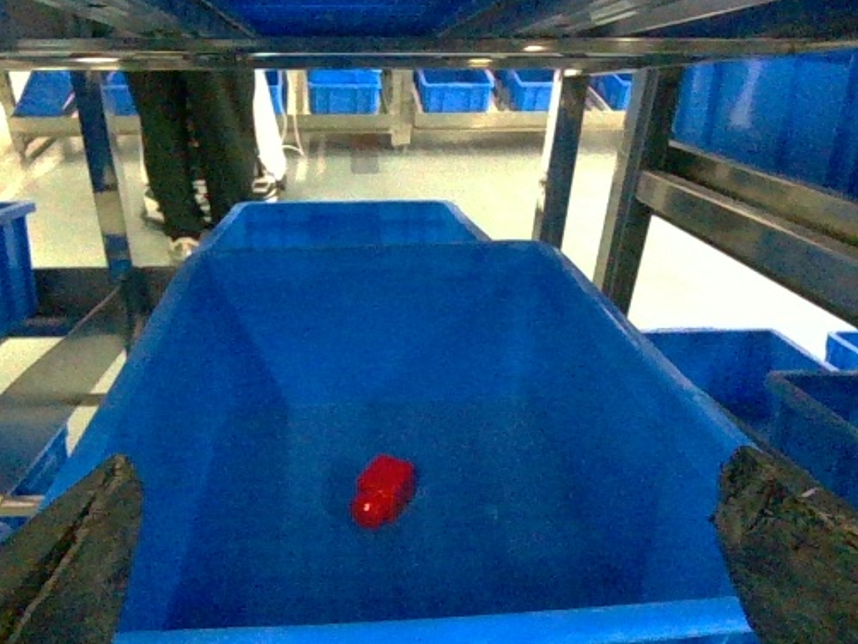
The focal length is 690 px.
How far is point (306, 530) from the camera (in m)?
0.528
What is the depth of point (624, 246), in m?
1.001
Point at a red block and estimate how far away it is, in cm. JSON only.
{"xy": [383, 489], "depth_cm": 53.0}
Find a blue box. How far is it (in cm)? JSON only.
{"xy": [409, 643], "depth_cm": 22.9}
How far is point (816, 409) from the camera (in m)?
0.745
